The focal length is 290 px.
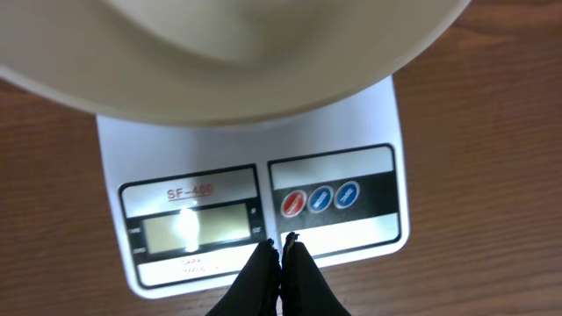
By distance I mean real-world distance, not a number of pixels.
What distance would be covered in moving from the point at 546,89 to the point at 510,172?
6.0cm

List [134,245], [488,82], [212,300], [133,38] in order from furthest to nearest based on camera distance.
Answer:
[488,82] → [212,300] → [134,245] → [133,38]

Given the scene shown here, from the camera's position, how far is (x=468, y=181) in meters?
0.178

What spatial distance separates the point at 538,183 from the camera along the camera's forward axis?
0.183 meters

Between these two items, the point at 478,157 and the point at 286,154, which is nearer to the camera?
the point at 286,154

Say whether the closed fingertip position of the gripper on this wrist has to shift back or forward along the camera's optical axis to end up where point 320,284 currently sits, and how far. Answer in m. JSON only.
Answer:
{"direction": "back", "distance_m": 0.029}

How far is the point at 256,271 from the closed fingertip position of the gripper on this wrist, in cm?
2.4

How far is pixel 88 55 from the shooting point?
87 millimetres

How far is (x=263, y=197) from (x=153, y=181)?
0.179ft

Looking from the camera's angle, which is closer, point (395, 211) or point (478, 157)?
point (395, 211)

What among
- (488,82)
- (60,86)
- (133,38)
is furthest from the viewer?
(488,82)

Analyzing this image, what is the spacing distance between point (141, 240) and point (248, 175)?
0.201 feet

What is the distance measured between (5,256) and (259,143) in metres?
0.149

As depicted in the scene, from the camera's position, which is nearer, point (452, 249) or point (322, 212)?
point (322, 212)

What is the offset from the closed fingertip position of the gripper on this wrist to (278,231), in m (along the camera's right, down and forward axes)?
(-0.002, 0.004, 0.054)

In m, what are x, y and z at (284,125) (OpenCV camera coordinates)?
(0.000, -0.016, 0.145)

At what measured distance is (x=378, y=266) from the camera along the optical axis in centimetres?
17.1

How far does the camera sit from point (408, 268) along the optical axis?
17.3 centimetres

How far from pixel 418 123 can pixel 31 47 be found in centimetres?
18.0

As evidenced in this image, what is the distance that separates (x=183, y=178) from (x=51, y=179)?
0.079 metres

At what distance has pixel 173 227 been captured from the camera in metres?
0.142

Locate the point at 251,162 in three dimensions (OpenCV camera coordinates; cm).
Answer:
(-1.6, 0.2, 14.4)

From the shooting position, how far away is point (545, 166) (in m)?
0.184

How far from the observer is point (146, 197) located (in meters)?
0.139

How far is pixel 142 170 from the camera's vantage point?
0.452ft

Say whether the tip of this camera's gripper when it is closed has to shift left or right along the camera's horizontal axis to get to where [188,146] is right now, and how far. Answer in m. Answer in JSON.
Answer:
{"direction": "left", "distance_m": 0.046}

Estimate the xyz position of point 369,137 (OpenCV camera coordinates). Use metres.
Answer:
(0.045, -0.011, 0.150)
